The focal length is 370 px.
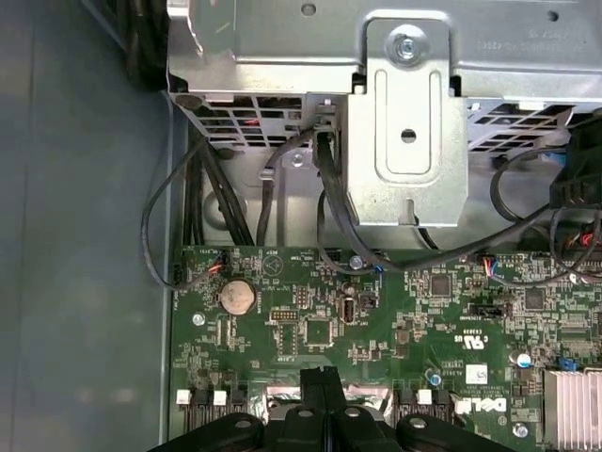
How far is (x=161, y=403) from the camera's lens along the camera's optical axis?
21.5cm

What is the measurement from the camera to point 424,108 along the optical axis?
14.8 centimetres

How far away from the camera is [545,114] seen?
0.555 feet

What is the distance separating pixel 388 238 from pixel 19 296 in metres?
0.194

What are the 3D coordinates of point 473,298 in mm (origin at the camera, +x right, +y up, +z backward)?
(106, -42, -226)

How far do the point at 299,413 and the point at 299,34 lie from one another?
0.451ft

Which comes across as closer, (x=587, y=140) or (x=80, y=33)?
(x=80, y=33)

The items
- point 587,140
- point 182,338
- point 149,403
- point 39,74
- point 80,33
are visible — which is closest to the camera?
point 39,74

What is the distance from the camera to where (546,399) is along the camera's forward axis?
0.220m

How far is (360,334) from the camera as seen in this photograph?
0.225 meters

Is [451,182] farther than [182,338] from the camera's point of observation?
No

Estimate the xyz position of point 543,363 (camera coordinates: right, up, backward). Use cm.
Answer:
(14.8, -8.1, -22.4)

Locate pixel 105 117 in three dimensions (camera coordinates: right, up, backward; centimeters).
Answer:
(-7.6, 4.4, -14.5)

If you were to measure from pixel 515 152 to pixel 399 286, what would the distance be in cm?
11.2

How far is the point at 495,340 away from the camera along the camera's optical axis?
0.225 meters

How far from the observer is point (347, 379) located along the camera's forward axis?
223 mm

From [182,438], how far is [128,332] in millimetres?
96

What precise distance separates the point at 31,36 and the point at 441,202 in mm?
142

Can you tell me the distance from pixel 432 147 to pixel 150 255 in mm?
147

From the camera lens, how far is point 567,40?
0.149m

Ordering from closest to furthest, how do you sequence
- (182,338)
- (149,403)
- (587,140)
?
(587,140) → (149,403) → (182,338)

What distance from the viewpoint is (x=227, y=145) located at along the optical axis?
231 millimetres

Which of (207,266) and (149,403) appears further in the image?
(207,266)
